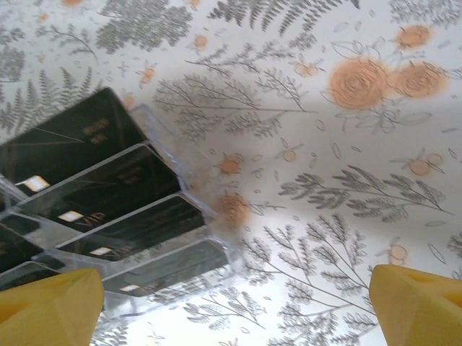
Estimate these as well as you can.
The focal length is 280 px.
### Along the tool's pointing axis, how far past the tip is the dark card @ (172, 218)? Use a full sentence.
Ignoring sideways offset, the dark card @ (172, 218) is ahead of the fingertips along the tool axis by 3.5 inches.

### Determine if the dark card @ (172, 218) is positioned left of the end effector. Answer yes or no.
Yes.

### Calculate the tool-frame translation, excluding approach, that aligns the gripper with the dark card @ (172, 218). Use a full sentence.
The in-plane displacement from the gripper axis to the dark card @ (172, 218) amounts to 1.6 inches left and 1.4 inches down.

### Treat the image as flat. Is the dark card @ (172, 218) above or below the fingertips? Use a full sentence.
The dark card @ (172, 218) appears above the fingertips in the image.

